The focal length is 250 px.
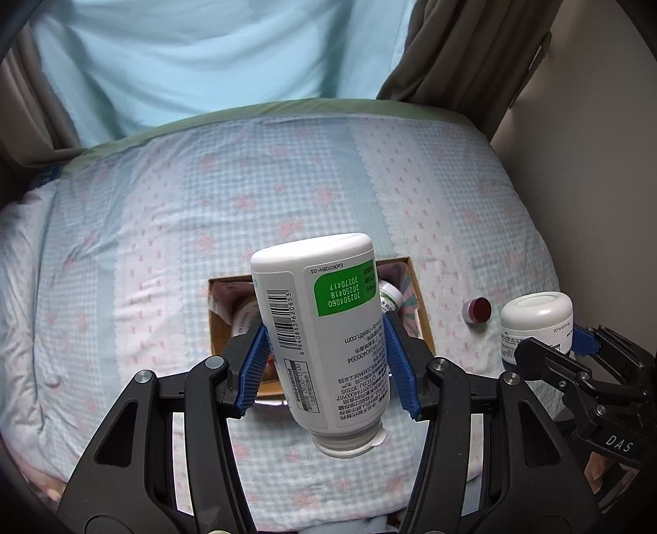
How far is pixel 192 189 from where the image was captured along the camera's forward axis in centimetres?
48.9

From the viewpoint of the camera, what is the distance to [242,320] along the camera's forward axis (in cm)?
37.7

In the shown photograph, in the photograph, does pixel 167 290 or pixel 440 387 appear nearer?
pixel 440 387

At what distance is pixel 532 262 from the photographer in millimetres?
516

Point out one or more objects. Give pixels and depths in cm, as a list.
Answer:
- white supplement bottle [324,345]: 7.9 cm

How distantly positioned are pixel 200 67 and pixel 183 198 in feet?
1.641

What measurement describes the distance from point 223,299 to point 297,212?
0.224 m

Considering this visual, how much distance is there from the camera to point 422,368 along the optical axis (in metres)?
0.071

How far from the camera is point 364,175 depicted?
55.0 cm

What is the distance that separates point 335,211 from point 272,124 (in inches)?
11.85

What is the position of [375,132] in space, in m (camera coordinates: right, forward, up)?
(0.124, 0.610, 0.319)

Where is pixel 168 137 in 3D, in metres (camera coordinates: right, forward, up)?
(-0.435, 0.532, 0.311)

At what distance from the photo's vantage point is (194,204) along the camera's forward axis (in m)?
0.477

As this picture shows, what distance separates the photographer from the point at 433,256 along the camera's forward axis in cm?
49.5

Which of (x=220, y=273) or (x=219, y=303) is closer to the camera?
(x=219, y=303)

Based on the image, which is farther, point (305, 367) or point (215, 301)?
point (215, 301)

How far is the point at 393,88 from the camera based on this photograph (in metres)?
0.700

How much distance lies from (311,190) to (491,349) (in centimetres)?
51.5
